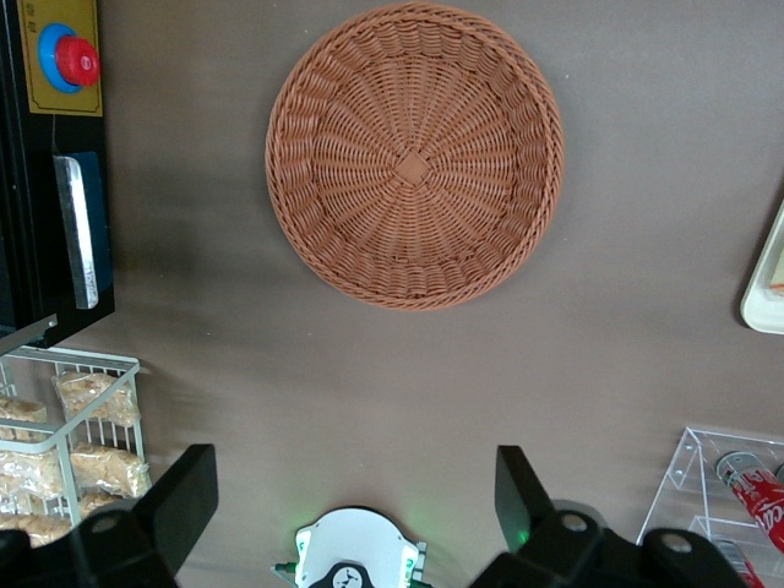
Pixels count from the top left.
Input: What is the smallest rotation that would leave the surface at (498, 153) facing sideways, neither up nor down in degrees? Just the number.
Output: 88
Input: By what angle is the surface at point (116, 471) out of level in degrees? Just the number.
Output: 8
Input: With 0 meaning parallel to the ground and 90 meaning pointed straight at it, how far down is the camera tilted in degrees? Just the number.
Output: 68
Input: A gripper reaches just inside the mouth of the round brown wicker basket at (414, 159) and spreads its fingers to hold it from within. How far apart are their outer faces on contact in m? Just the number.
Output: 0.274
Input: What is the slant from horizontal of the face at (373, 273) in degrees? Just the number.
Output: 52
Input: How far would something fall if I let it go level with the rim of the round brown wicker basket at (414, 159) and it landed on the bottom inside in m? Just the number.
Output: 0.044
